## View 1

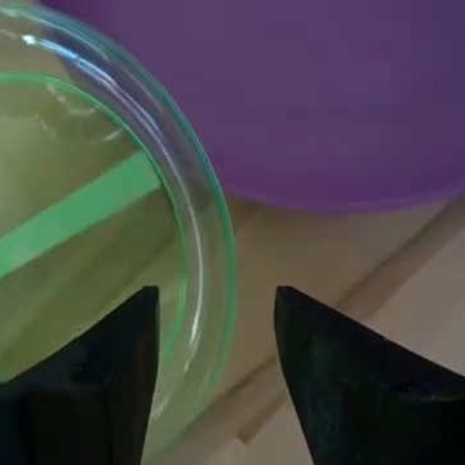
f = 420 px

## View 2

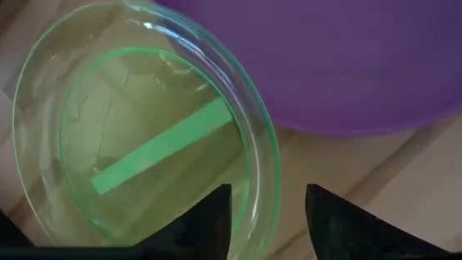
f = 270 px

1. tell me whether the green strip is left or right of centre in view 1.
Left.
